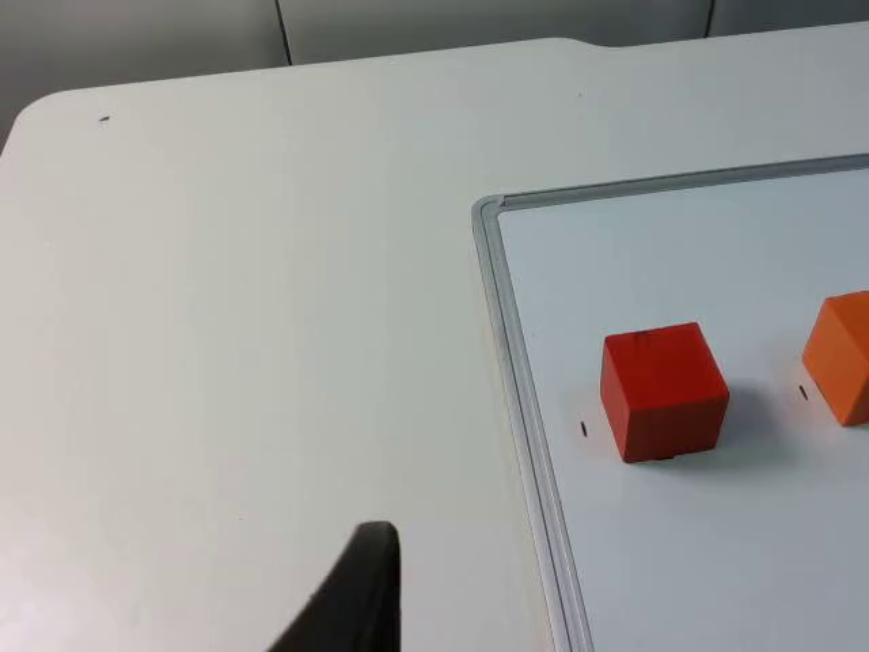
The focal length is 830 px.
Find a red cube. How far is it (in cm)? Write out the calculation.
Position in the image: (664, 391)
Opposite edges: (654, 329), (674, 456)
Apparent size = √((674 − 654)² + (456 − 329)²) = 129 px
Real size ≈ 6.9 cm
Distance = focal length × real size / apparent size = 830 × 6.9 / 129 = 44.4 cm
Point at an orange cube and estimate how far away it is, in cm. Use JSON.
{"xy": [842, 356], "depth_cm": 44.2}
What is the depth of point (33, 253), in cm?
59.2
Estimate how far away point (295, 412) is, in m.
0.49
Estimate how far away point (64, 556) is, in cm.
43.2
